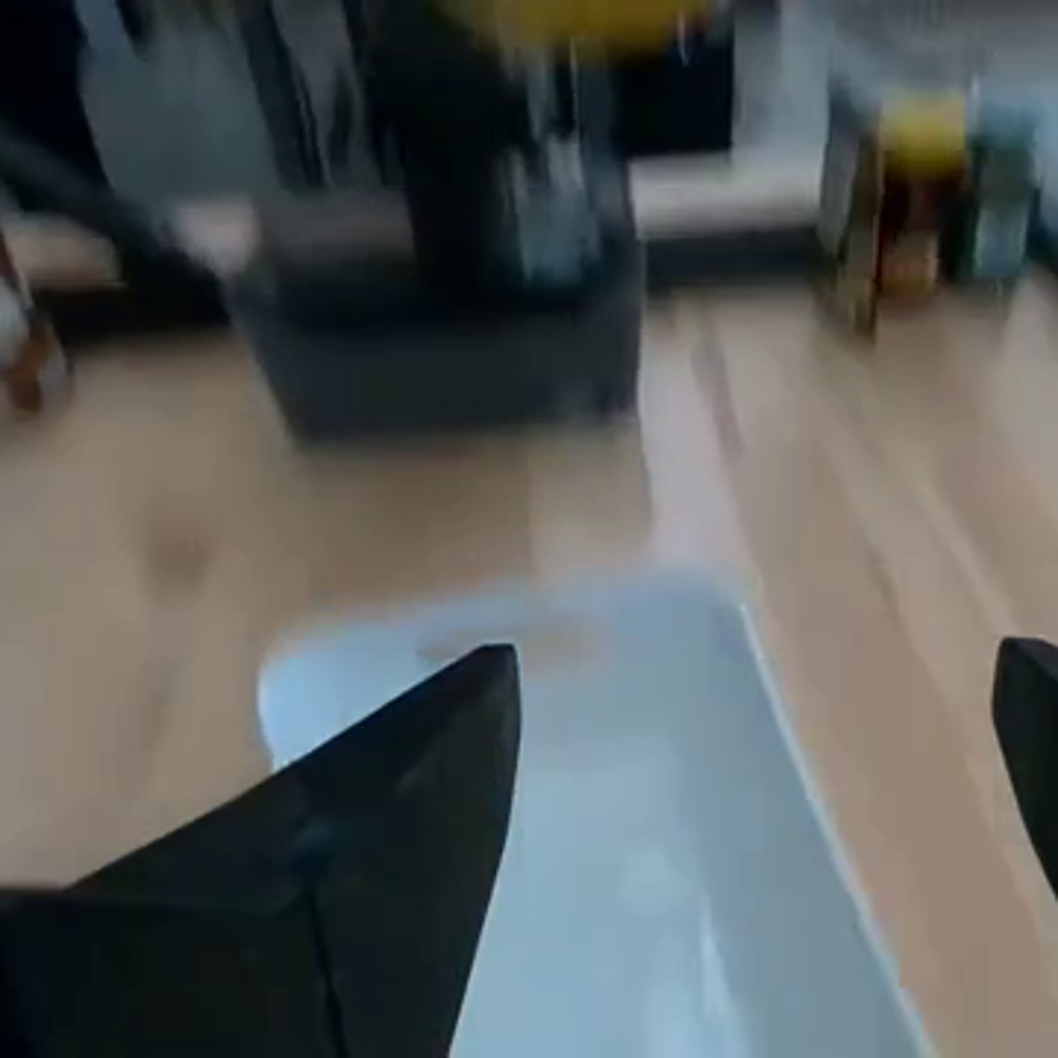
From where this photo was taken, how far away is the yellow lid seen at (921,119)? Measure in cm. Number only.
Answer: 50.6
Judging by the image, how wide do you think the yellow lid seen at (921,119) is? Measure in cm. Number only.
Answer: 4.9
